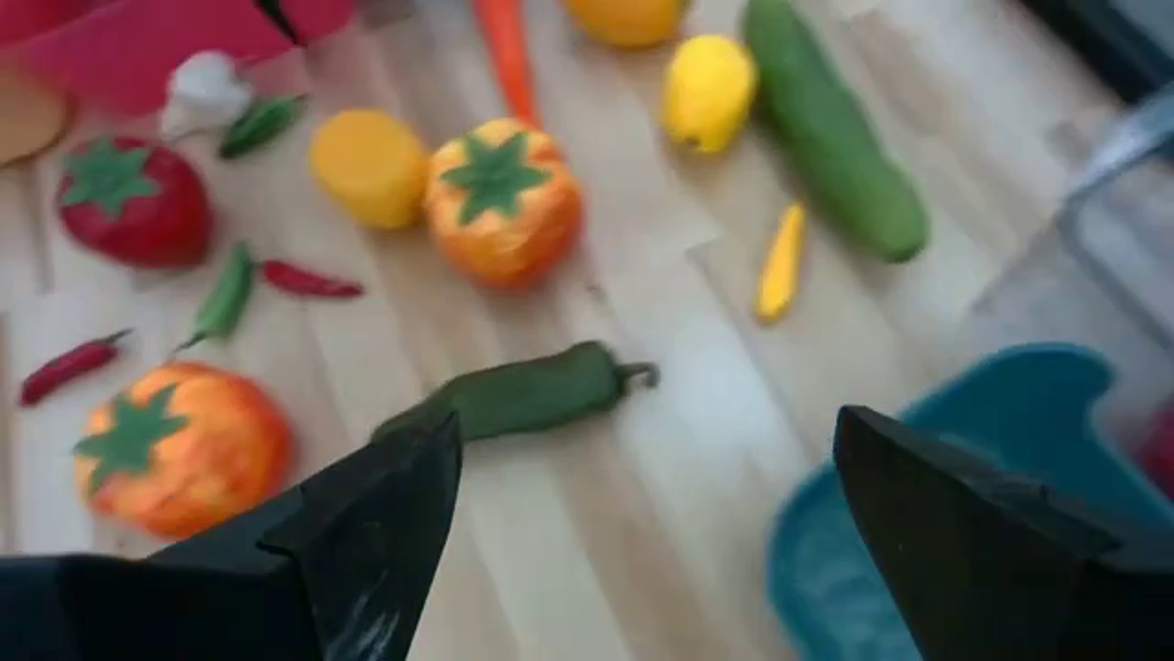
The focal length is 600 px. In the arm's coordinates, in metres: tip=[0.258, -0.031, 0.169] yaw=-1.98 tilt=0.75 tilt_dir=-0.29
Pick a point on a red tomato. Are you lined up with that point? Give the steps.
Red tomato: at (132, 201)
Going straight down, the gripper lands at: (660, 522)
Error right in the picture ≈ -0.251 m
Error up in the picture ≈ 0.145 m
Picture right, in the arm's axes = (cos(yaw), sin(yaw)) = (cos(-1.98), sin(-1.98)) = (-0.398, -0.917)
Picture up, in the arm's axes = (-sin(yaw), cos(yaw)) = (0.917, -0.398)
Move = error right · picture right + error up · picture up = -0.251 · (-0.398, -0.917) + 0.145 · (0.917, -0.398) = (0.233, 0.172) m
Goal = tip + move = (0.258, -0.031) + (0.233, 0.172) = (0.491, 0.141) m
Length of the move = √(0.233² + 0.172²) = 0.290 m
Lined up (within 0.02 m)? 0.290 ≥ 0.02, so no
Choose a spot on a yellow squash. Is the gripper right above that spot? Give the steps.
Yellow squash: at (710, 76)
Going straight down, the gripper lands at: (660, 522)
Error right in the picture ≈ 0.034 m
Error up in the picture ≈ 0.208 m
Picture right, in the arm's axes = (cos(yaw), sin(yaw)) = (cos(-1.98), sin(-1.98)) = (-0.398, -0.917)
Picture up, in the arm's axes = (-sin(yaw), cos(yaw)) = (0.917, -0.398)
Move = error right · picture right + error up · picture up = 0.034 · (-0.398, -0.917) + 0.208 · (0.917, -0.398) = (0.177, -0.114) m
Goal = tip + move = (0.258, -0.031) + (0.177, -0.114) = (0.435, -0.145) m
Length of the move = √(0.177² + (-0.114)²) = 0.211 m
Lined up (within 0.02 m)? 0.211 ≥ 0.02, so no
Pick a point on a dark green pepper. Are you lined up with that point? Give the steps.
Dark green pepper: at (516, 397)
Going straight down, the gripper lands at: (660, 522)
Error right in the picture ≈ -0.061 m
Error up in the picture ≈ 0.050 m
Picture right, in the arm's axes = (cos(yaw), sin(yaw)) = (cos(-1.98), sin(-1.98)) = (-0.398, -0.917)
Picture up, in the arm's axes = (-sin(yaw), cos(yaw)) = (0.917, -0.398)
Move = error right · picture right + error up · picture up = -0.061 · (-0.398, -0.917) + 0.050 · (0.917, -0.398) = (0.070, 0.036) m
Goal = tip + move = (0.258, -0.031) + (0.070, 0.036) = (0.328, 0.005) m
Length of the move = √(0.070² + 0.036²) = 0.079 m
Lined up (within 0.02 m)? 0.079 ≥ 0.02, so no
